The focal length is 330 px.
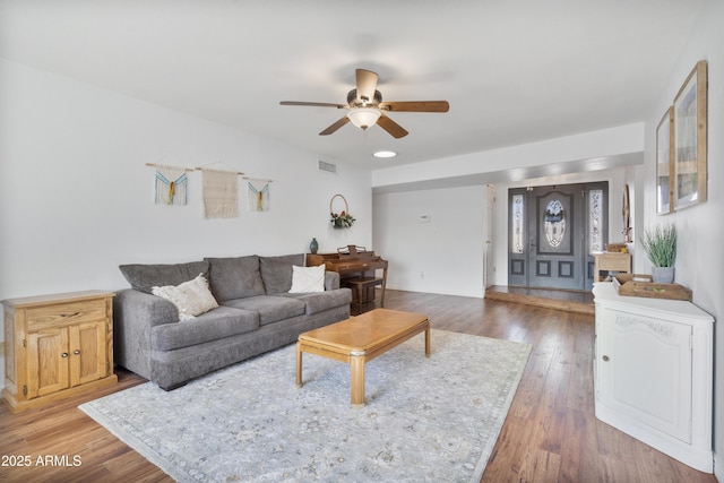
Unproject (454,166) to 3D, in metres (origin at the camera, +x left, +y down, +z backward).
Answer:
(-1.48, -1.20, -5.32)

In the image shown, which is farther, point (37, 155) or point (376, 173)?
point (376, 173)

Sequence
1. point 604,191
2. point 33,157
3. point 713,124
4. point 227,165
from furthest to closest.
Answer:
point 604,191 → point 227,165 → point 33,157 → point 713,124

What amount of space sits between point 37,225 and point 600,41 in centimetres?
428

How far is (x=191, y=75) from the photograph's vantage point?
2.68m

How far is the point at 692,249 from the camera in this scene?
6.64 ft

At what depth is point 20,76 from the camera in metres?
2.52

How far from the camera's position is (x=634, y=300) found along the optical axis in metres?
2.02

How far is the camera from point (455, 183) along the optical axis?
605cm

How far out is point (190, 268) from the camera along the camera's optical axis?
335cm

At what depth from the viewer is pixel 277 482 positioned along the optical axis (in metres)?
1.54

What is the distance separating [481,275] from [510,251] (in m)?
1.30

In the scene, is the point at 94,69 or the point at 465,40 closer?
the point at 465,40

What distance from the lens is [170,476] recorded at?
1.59 metres

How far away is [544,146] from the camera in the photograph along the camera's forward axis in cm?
441

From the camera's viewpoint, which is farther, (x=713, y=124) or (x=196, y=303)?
(x=196, y=303)

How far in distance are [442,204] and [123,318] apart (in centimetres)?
555

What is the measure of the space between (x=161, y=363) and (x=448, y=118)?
137 inches

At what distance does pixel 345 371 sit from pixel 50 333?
2.17m

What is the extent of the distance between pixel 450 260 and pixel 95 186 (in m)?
5.60

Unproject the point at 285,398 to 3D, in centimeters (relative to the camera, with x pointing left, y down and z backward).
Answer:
(54, 112, -235)

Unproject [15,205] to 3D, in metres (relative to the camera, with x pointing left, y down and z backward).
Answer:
(2.60, -0.27, -2.49)

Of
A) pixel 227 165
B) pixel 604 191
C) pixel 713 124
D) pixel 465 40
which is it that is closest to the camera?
pixel 713 124
